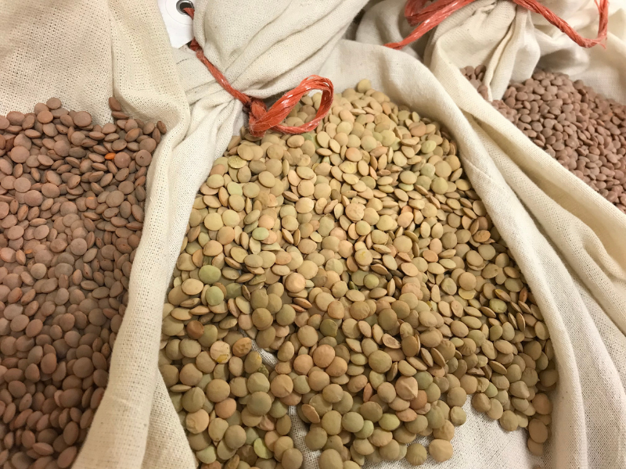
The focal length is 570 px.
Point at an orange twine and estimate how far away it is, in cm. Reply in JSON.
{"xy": [280, 106], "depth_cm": 19.0}
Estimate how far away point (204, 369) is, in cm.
16.9
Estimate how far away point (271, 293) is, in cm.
17.7
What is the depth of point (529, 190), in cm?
20.8
